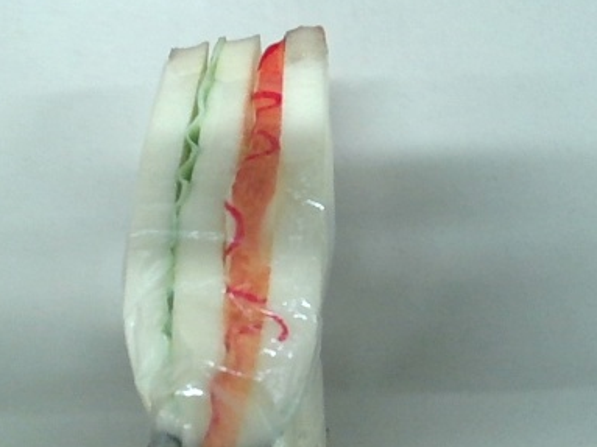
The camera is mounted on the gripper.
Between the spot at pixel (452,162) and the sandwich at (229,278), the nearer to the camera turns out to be the sandwich at (229,278).
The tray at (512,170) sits 10.7 inches from the camera.
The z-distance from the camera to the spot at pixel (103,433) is 11.6 inches.
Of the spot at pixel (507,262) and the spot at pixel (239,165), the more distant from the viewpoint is the spot at pixel (507,262).
